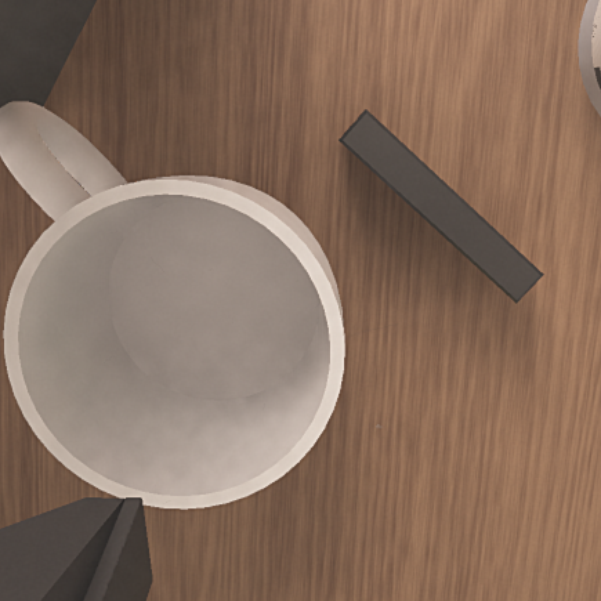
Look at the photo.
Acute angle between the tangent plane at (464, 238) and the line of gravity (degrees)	90 deg
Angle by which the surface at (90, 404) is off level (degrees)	87 deg
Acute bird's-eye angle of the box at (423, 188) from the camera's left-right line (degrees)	41 deg
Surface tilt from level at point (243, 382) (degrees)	0 deg
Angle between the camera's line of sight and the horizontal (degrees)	78 deg
